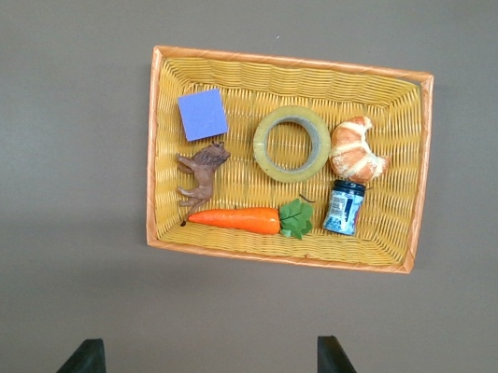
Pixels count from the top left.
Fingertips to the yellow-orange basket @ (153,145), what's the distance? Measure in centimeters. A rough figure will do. The straight-line distance between the gripper tips and the yellow-orange basket @ (153,145) is 38 cm.
